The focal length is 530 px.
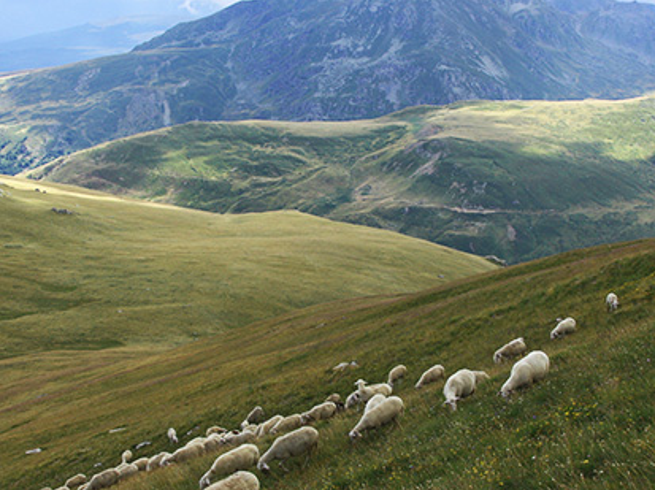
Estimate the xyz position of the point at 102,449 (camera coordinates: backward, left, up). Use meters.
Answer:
(-37.36, 14.75, -13.67)

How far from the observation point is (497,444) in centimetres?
1039

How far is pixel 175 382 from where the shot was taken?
53942 millimetres

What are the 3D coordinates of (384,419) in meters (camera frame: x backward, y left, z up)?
(-16.58, -1.85, -5.49)

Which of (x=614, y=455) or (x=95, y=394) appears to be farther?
(x=95, y=394)

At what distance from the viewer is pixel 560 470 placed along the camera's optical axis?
24.9ft

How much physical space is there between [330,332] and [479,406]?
1681 inches

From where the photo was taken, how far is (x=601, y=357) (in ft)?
49.6

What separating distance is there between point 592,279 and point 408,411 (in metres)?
21.8

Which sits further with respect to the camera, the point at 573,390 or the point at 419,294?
the point at 419,294

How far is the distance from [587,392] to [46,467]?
36.8 metres

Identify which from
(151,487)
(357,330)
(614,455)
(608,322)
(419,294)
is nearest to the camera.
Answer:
(614,455)

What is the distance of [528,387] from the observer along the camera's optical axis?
1481 centimetres

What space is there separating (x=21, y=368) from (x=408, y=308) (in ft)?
185

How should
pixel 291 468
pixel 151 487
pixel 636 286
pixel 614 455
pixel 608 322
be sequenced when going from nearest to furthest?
pixel 614 455, pixel 291 468, pixel 151 487, pixel 608 322, pixel 636 286

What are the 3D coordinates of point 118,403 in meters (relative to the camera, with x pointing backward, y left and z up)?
(-50.89, 18.74, -14.51)

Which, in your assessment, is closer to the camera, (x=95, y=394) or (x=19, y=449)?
(x=19, y=449)

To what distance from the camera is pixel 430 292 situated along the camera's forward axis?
62259 mm

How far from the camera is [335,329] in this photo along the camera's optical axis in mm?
57638

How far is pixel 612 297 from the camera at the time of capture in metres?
26.3

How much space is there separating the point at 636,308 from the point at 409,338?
17184mm

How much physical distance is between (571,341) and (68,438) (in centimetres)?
3879

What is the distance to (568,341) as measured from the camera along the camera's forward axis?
22.2 m
